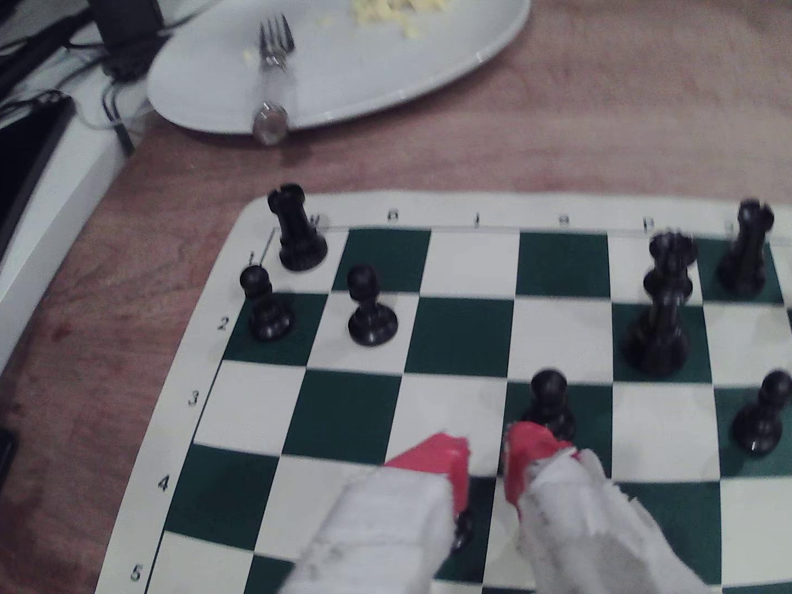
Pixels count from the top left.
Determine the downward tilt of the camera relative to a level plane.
47°
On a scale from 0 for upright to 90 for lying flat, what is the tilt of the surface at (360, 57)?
89°
